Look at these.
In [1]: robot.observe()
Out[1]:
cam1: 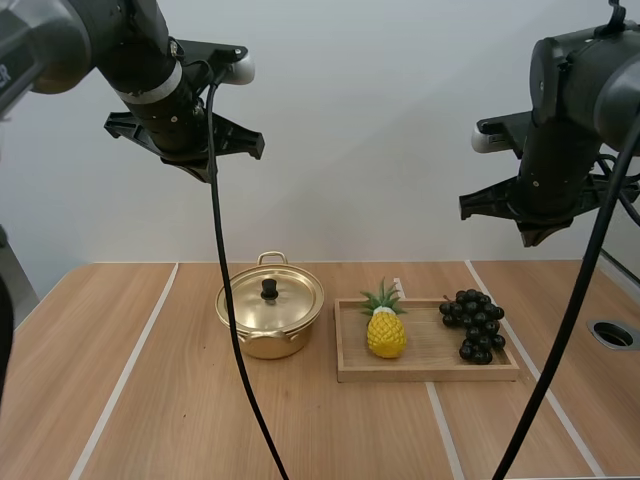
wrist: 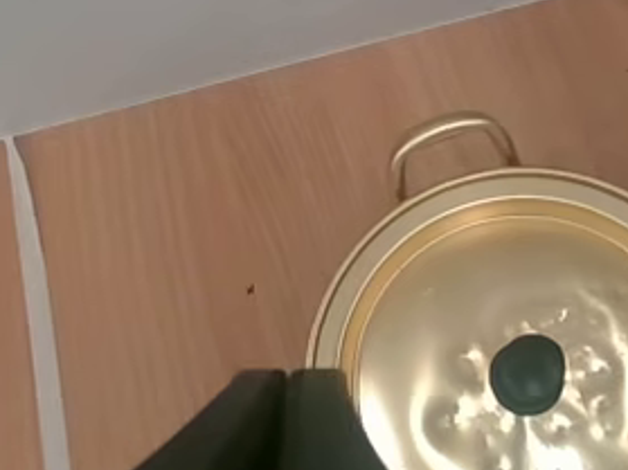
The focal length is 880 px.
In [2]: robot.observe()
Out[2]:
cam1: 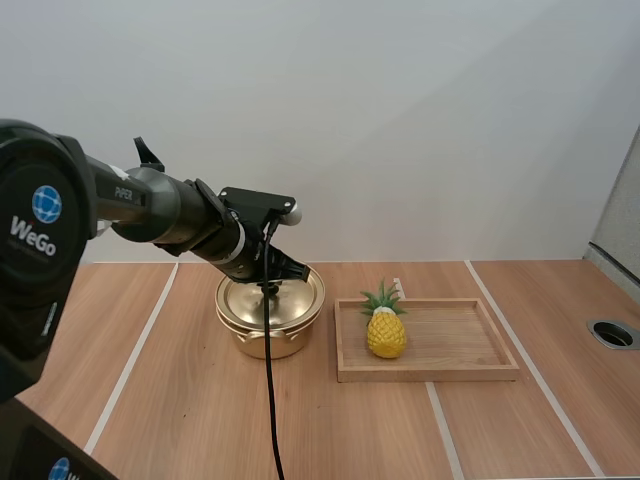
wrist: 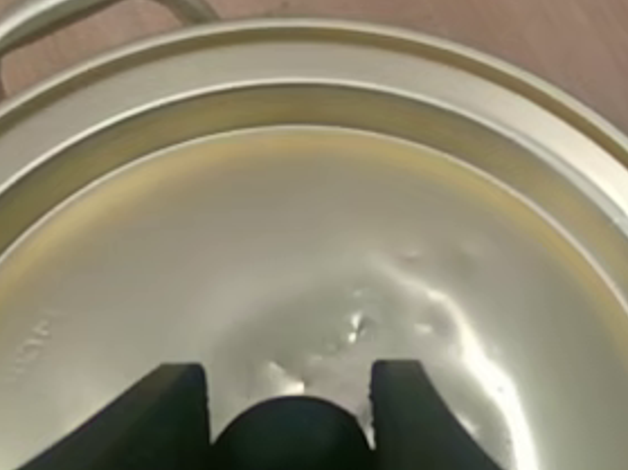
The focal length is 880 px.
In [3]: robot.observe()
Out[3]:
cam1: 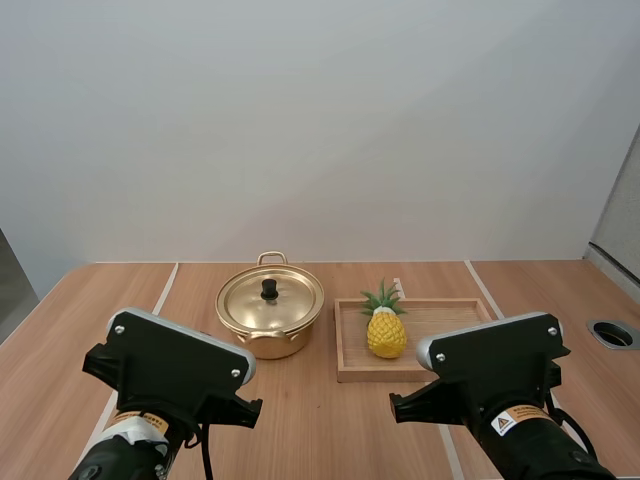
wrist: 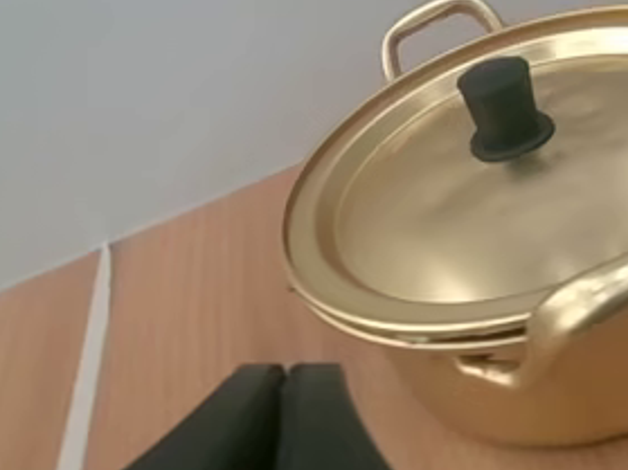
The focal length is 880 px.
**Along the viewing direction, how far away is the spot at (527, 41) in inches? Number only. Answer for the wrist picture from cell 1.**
18.0

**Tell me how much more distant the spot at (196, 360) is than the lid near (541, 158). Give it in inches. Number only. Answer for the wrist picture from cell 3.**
5.3

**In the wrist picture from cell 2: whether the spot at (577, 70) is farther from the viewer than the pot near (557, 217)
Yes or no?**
yes

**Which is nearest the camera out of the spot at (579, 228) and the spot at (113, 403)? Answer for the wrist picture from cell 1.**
spot at (579, 228)

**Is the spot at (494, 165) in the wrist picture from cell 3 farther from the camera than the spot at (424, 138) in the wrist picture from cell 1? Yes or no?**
no

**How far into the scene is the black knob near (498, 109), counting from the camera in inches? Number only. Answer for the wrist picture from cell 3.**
10.3

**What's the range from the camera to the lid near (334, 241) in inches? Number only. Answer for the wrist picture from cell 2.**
6.5

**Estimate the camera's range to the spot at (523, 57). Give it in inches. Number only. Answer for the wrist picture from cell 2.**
10.5

